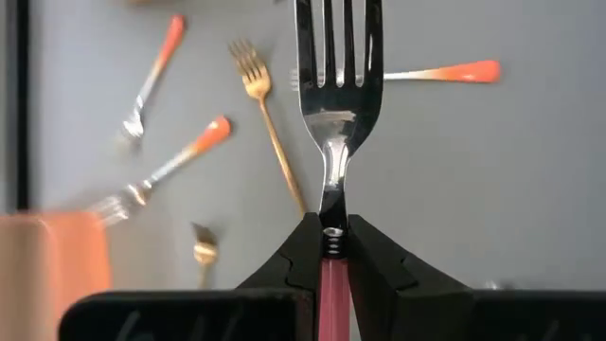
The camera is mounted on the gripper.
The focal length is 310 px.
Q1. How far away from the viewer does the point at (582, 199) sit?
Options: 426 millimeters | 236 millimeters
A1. 236 millimeters

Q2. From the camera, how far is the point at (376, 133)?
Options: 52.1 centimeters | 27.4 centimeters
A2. 27.4 centimeters

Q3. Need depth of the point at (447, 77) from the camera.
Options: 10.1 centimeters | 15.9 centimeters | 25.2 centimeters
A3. 25.2 centimeters

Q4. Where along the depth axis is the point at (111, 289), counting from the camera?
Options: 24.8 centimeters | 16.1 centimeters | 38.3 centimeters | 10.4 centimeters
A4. 38.3 centimeters

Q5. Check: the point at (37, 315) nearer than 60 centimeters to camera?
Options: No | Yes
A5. Yes

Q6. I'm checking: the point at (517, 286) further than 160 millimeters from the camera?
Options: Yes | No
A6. Yes

